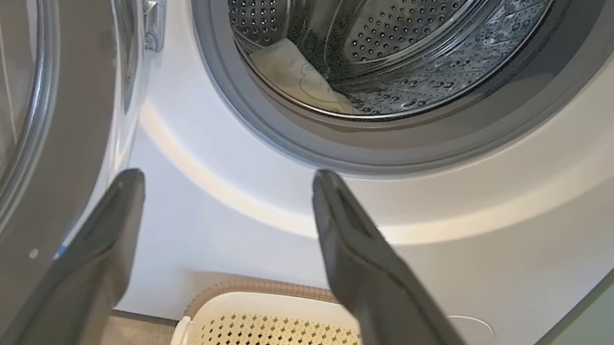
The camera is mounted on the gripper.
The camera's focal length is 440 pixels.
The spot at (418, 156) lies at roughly 434mm from the camera.
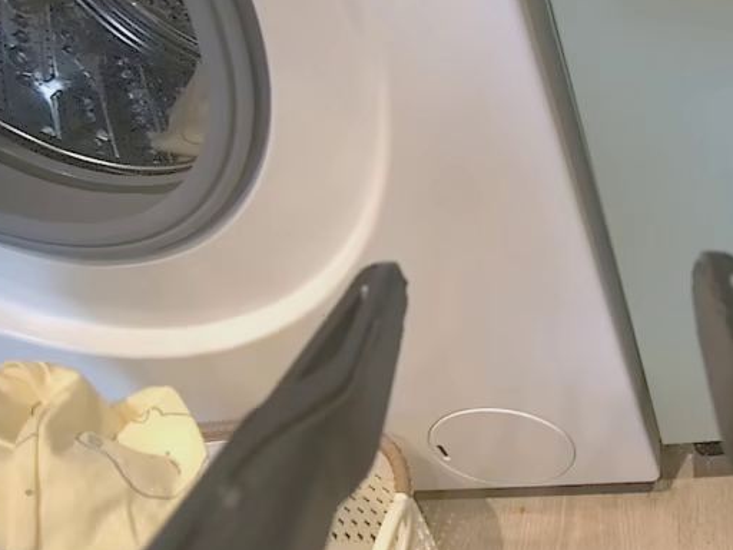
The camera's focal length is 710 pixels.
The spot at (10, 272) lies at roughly 560mm from the camera.
